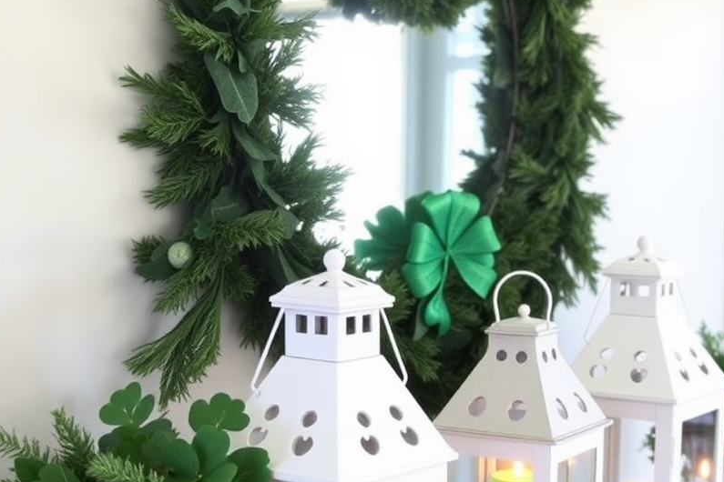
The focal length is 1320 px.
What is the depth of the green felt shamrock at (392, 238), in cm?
161.9
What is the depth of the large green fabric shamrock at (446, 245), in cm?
165.7
